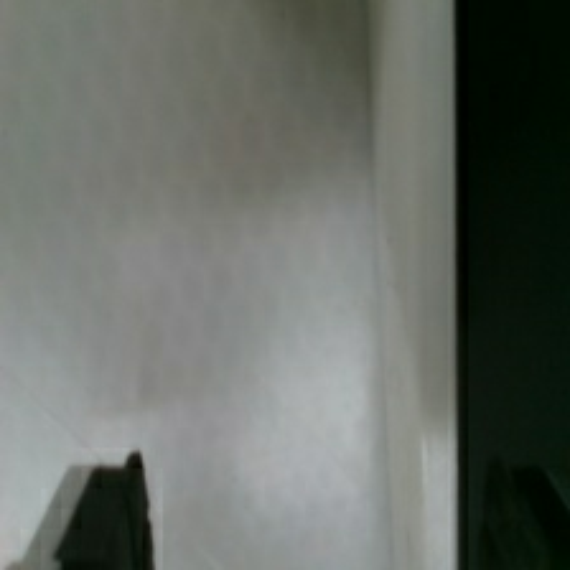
Let me know the depth of point (181, 337).
1: 6.8 centimetres 2: 3.2 centimetres 3: 14.2 centimetres
Answer: 3
